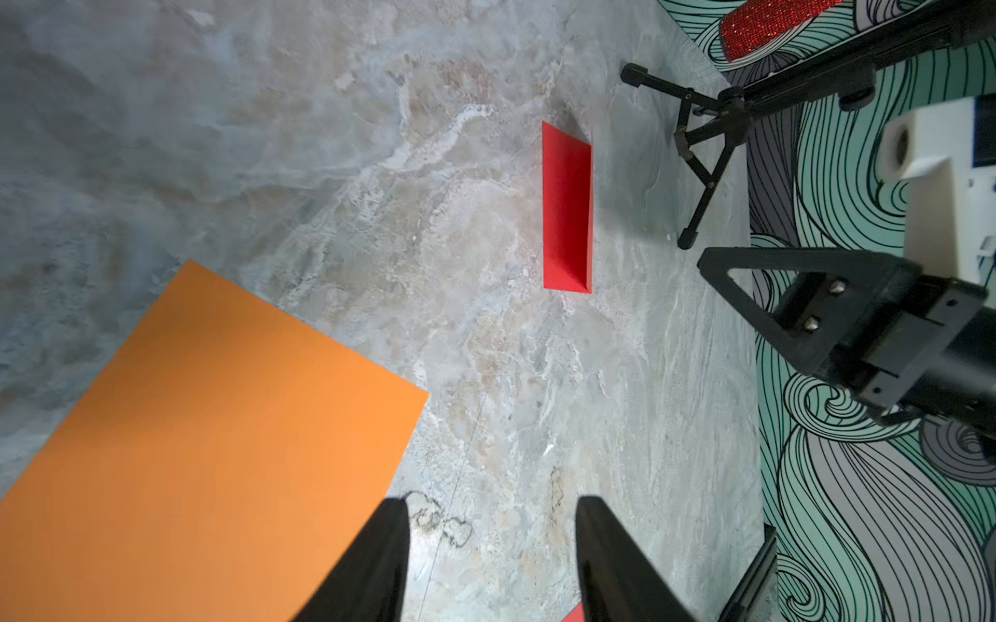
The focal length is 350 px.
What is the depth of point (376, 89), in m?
0.184
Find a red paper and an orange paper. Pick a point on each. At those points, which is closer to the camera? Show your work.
Red paper: at (568, 203), depth ~ 28.0 cm
Orange paper: at (188, 506), depth ~ 13.1 cm
Comparison: 13.1 < 28.0
Answer: orange paper
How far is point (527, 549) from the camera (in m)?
0.239
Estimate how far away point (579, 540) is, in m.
0.093
